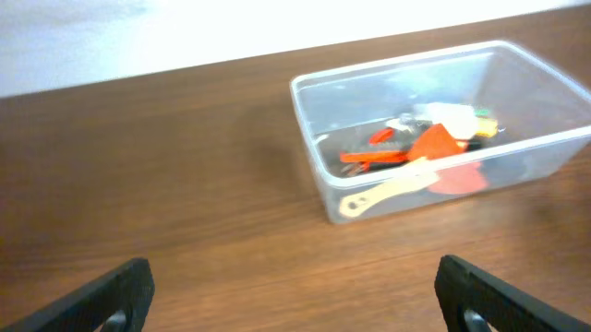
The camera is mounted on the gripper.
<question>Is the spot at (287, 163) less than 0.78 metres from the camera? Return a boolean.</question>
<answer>true</answer>
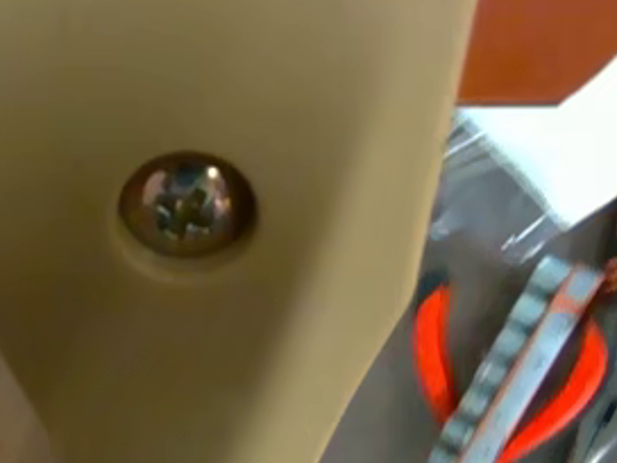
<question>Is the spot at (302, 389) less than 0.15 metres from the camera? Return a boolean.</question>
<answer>true</answer>
